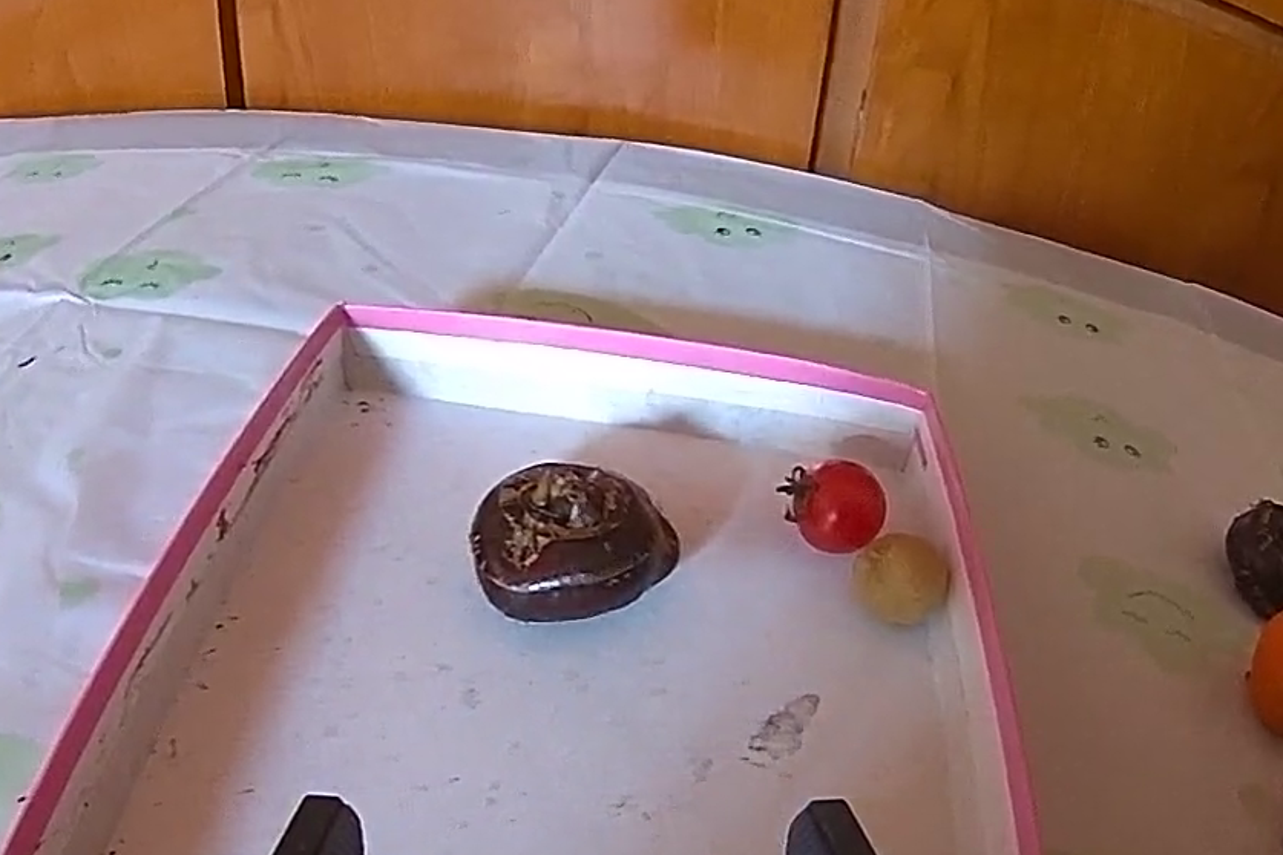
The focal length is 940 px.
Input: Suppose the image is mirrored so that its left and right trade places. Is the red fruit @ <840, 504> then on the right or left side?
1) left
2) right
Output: 1
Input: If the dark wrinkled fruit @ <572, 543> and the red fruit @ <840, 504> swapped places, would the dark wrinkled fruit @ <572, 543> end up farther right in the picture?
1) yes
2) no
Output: 1
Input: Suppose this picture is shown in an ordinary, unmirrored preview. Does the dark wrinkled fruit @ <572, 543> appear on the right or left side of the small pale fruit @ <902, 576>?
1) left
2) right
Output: 1
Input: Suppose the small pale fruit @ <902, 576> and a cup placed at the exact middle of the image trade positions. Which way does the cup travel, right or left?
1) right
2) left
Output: 1
